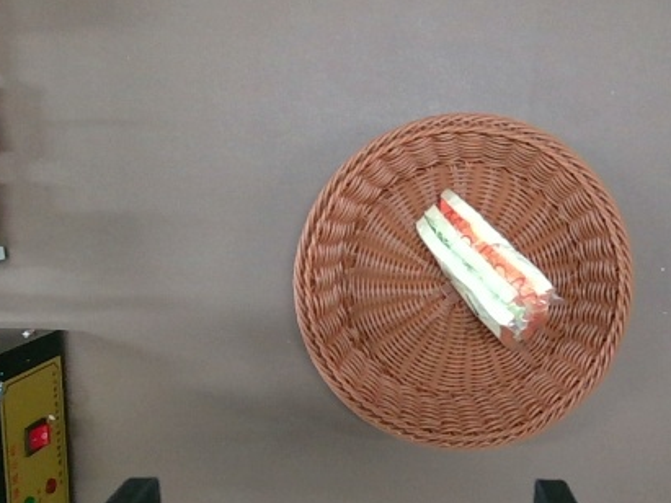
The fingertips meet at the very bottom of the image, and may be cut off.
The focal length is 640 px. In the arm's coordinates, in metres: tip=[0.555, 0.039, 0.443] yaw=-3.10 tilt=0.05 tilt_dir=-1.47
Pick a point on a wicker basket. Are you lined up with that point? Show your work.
Wicker basket: pixel (363, 311)
Spot straight below the gripper: (385, 290)
Offset right in the image ~ -0.021 m
Offset up in the image ~ -0.019 m
Image right, in the arm's axes = (cos(yaw), sin(yaw)) = (cos(-3.10), sin(-3.10)) = (-0.999, -0.042)
Image up, in the arm's axes = (-sin(yaw), cos(yaw)) = (0.042, -0.999)
Move = offset right * image right + offset up * image up = -0.021 * (-0.999, -0.042) + (-0.019) * (0.042, -0.999) = (0.020, 0.020) m
Goal = tip + move = (0.555, 0.039) + (0.020, 0.020) = (0.575, 0.059) m
Distance to move = sqrt(0.020**2 + 0.020**2) = 0.028 m
Lined up (within 0.02 m)? 0.028 >= 0.02, so no
